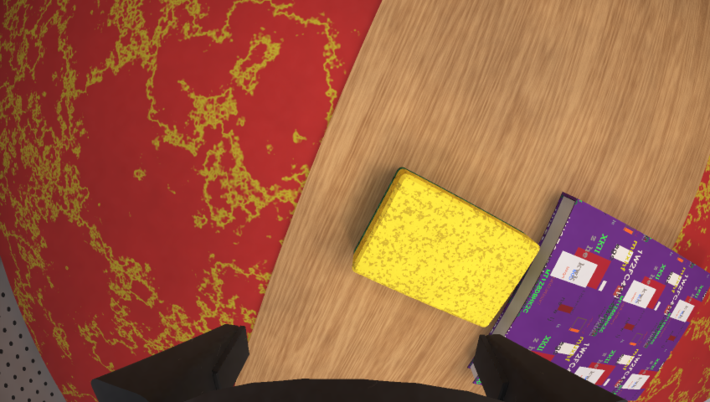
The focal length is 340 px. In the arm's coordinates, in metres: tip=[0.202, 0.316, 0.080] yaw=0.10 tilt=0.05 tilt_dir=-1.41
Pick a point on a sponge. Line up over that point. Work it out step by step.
Sponge: pixel (442, 249)
Where the gripper would land: (365, 227)
Gap right in the image: about 0.046 m
Gap up in the image: about -0.004 m
Image right, in the arm's axes = (cos(yaw), sin(yaw)) = (cos(0.10), sin(0.10)) = (0.995, 0.100)
Image up, in the arm's axes = (-sin(yaw), cos(yaw)) = (-0.100, 0.995)
Move = gap right * image right + gap up * image up = 0.046 * (0.995, 0.100) + (-0.004) * (-0.100, 0.995) = (0.046, 0.001) m
New position = tip + move = (0.202, 0.316) + (0.046, 0.001) = (0.248, 0.317) m
Length of the move = sqrt(0.046^2 + 0.001^2) = 0.046 m
Lined up to begin with (within 0.02 m)? 0.046 >= 0.02, so no
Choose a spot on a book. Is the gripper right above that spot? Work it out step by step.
Book: pixel (602, 300)
Where the gripper would land: (365, 227)
Gap right in the image: about 0.185 m
Gap up in the image: about -0.051 m
Image right, in the arm's axes = (cos(yaw), sin(yaw)) = (cos(0.10), sin(0.10)) = (0.995, 0.100)
Image up, in the arm's axes = (-sin(yaw), cos(yaw)) = (-0.100, 0.995)
Move = gap right * image right + gap up * image up = 0.185 * (0.995, 0.100) + (-0.051) * (-0.100, 0.995) = (0.189, -0.032) m
New position = tip + move = (0.202, 0.316) + (0.189, -0.032) = (0.391, 0.284) m
Length of the move = sqrt(0.189^2 + (-0.032)^2) = 0.192 m
Lined up (within 0.02 m)? 0.192 >= 0.02, so no
